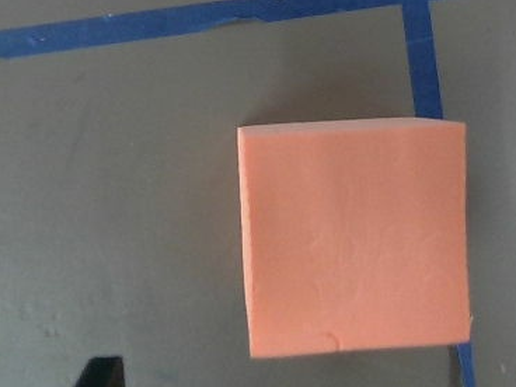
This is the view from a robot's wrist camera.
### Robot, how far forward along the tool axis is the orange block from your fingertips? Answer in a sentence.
The forward distance from the fingertips along the approach axis to the orange block is 1.5 centimetres.

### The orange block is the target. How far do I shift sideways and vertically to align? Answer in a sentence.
The planar move that aligns the end effector with the orange block is 1.0 centimetres to the right and 3.8 centimetres up.

